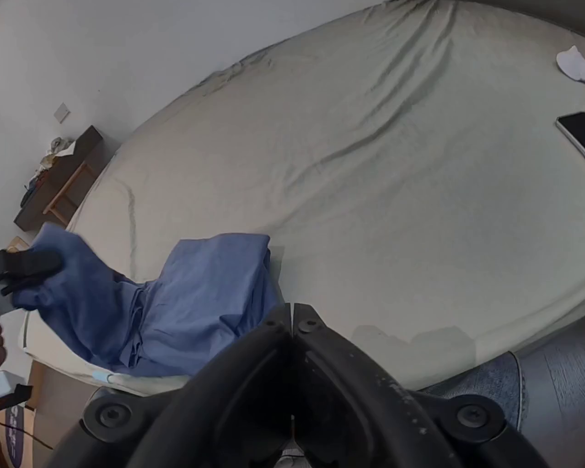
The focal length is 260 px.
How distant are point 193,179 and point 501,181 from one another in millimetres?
544

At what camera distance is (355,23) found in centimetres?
82.0

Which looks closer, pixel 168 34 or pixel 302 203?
pixel 302 203

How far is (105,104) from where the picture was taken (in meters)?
1.318

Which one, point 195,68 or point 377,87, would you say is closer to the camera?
point 377,87

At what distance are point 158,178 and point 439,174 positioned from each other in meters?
0.664

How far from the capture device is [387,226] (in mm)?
260

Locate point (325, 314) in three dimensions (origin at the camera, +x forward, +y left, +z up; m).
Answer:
(0.238, -0.030, -0.076)

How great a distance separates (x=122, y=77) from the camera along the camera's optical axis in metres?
1.196

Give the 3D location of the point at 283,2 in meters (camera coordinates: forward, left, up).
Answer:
(0.966, 0.055, 1.177)

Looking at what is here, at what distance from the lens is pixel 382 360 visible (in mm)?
191

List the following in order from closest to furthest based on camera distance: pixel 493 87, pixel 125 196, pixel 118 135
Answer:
pixel 493 87
pixel 125 196
pixel 118 135

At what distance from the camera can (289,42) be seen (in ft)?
3.321

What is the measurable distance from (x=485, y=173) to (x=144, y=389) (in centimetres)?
48.3

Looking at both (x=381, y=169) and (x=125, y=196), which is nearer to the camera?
(x=381, y=169)

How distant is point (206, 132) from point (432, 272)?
682mm

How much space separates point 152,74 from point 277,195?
4.877 feet

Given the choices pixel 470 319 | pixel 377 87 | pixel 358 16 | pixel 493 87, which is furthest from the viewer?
pixel 358 16

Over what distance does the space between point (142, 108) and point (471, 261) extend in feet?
6.065

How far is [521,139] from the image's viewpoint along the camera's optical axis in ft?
0.737

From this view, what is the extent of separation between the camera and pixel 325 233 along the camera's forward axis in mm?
292

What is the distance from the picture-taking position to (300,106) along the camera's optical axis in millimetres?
512

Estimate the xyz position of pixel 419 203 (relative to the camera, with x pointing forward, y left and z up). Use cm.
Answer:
(25.7, -13.7, 3.0)
